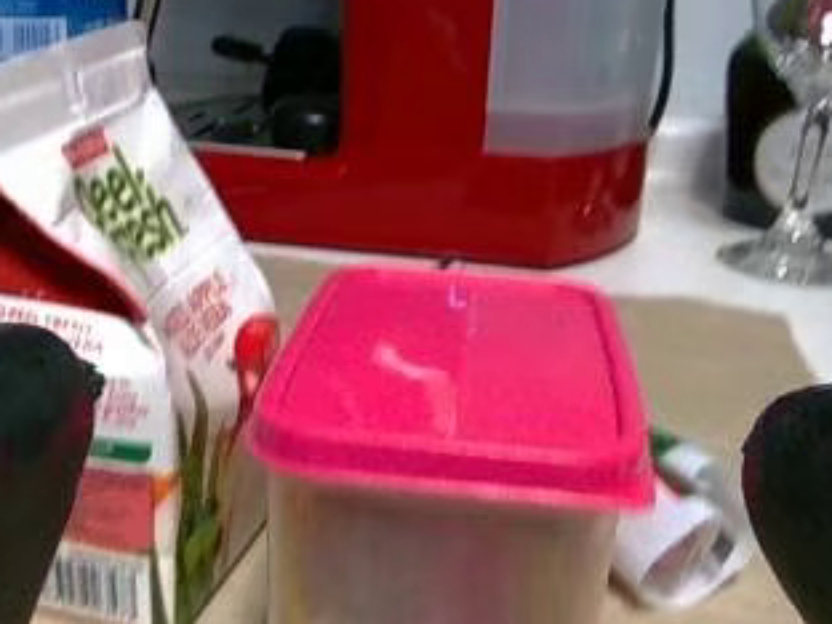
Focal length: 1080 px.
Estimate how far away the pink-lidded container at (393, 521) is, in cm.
16.5
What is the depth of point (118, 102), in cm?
22.1
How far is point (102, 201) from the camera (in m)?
0.206
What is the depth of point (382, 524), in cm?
16.2
